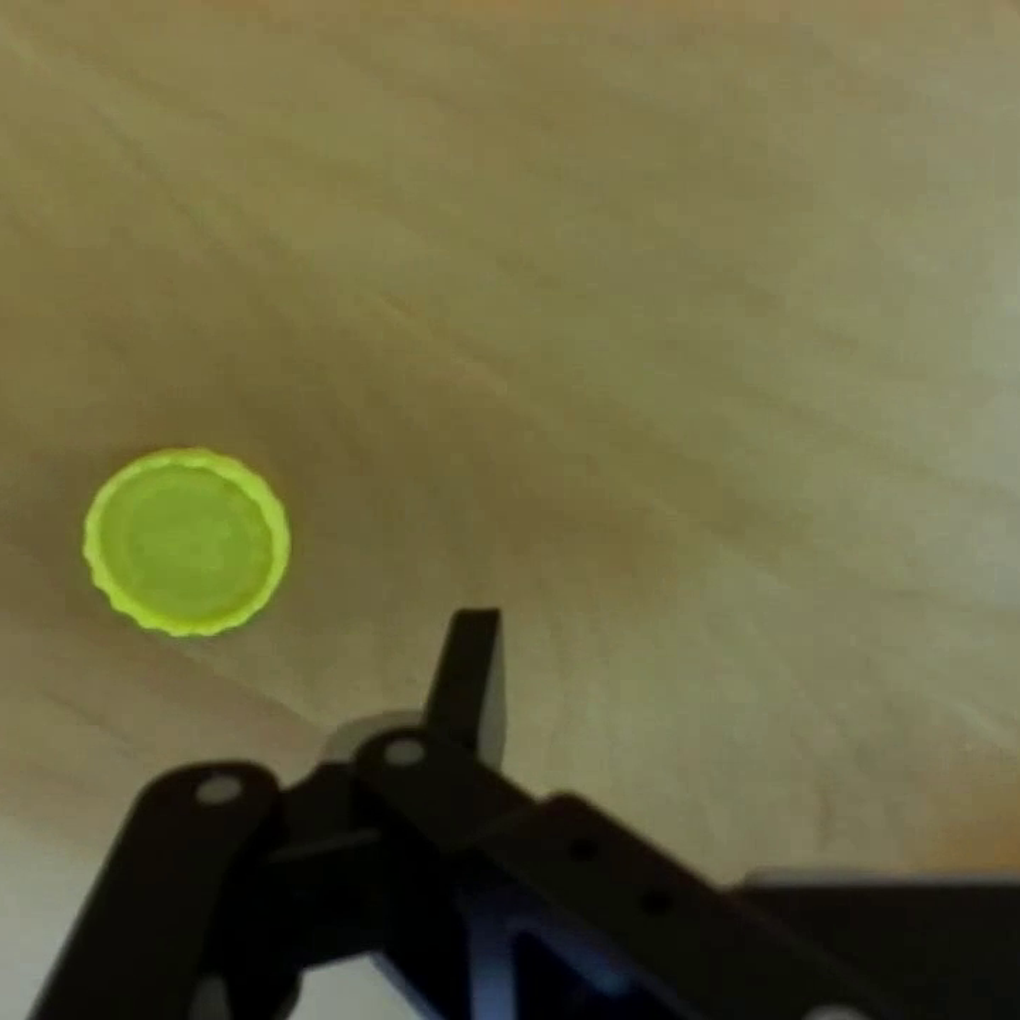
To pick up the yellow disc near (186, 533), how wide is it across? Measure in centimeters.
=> 3.3 centimeters
